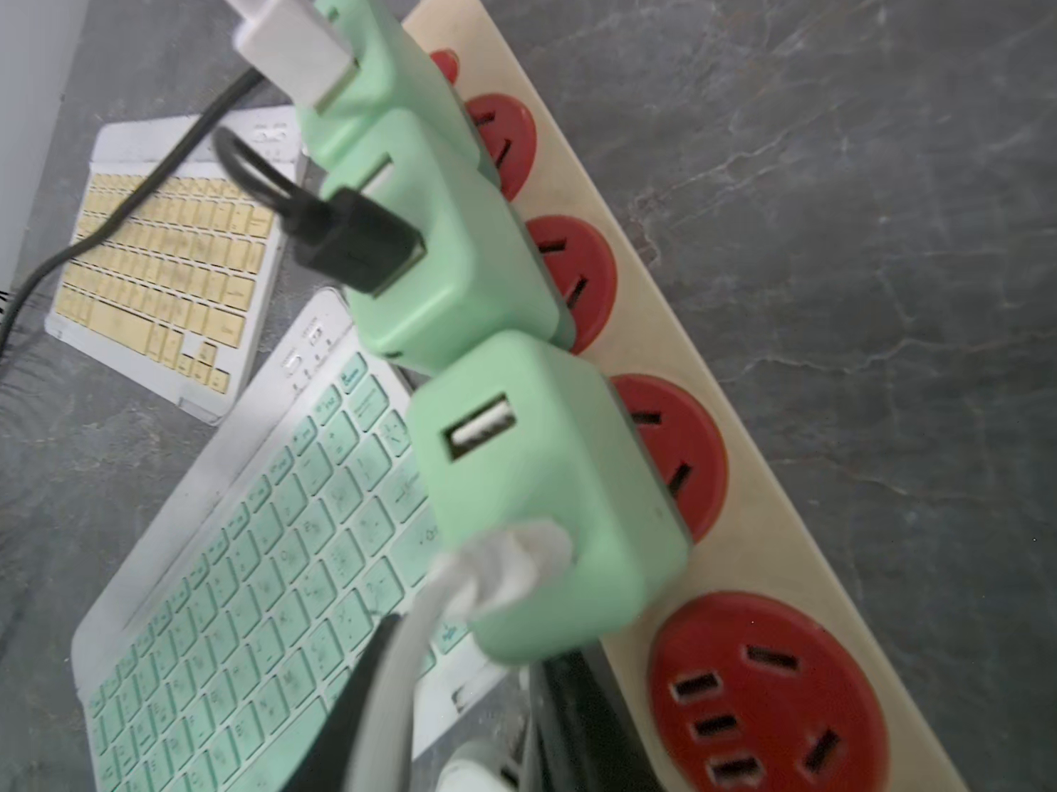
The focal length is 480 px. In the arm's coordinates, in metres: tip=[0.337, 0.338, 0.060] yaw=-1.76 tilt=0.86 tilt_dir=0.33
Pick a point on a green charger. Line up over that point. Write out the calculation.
Green charger: pixel (528, 446)
Spot straight below the gripper: (554, 597)
Gap right in the picture ≈ 0.027 m, ignoring height (the point only appears left of the landing spot because of the viewpoint)
Gap up in the picture ≈ 0.032 m
Picture right, in the arm's axes = (cos(yaw), sin(yaw)) = (cos(-1.76), sin(-1.76)) = (-0.188, -0.982)
Picture up, in the arm's axes = (-sin(yaw), cos(yaw)) = (0.982, -0.188)
Move = gap right · picture right + gap up · picture up = 0.027 · (-0.188, -0.982) + 0.032 · (0.982, -0.188) = (0.026, -0.033) m
Goal = tip + move = (0.337, 0.338) + (0.026, -0.033) = (0.363, 0.305) m
Length of the move = √(0.026² + (-0.033)²) = 0.042 m
Lined up already (within 0.02 m)? 0.042 ≥ 0.02, so no
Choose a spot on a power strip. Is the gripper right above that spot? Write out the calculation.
Power strip: pixel (756, 556)
Spot straight below the gripper: (554, 597)
Gap right in the picture ≈ 0.051 m
Gap up in the picture ≈ 0.016 m
Picture right, in the arm's axes = (cos(yaw), sin(yaw)) = (cos(-1.76), sin(-1.76)) = (-0.188, -0.982)
Picture up, in the arm's axes = (-sin(yaw), cos(yaw)) = (0.982, -0.188)
Move = gap right · picture right + gap up · picture up = 0.051 · (-0.188, -0.982) + 0.016 · (0.982, -0.188) = (0.006, -0.053) m
Goal = tip + move = (0.337, 0.338) + (0.006, -0.053) = (0.343, 0.285) m
Length of the move = √(0.006² + (-0.053)²) = 0.053 m
Lined up (within 0.02 m)? 0.053 ≥ 0.02, so no
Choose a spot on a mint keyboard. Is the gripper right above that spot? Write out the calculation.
Mint keyboard: pixel (206, 713)
Spot straight below the gripper: (554, 597)
Gap right in the picture ≈ -0.153 m
Gap up in the picture ≈ -0.056 m
Picture right, in the arm's axes = (cos(yaw), sin(yaw)) = (cos(-1.76), sin(-1.76)) = (-0.188, -0.982)
Picture up, in the arm's axes = (-sin(yaw), cos(yaw)) = (0.982, -0.188)
Move = gap right · picture right + gap up · picture up = -0.153 · (-0.188, -0.982) + (-0.056) · (0.982, -0.188) = (-0.026, 0.161) m
Goal = tip + move = (0.337, 0.338) + (-0.026, 0.161) = (0.311, 0.499) m
Length of the move = √((-0.026)² + 0.161²) = 0.163 m
Lined up (within 0.02 m)? 0.163 ≥ 0.02, so no
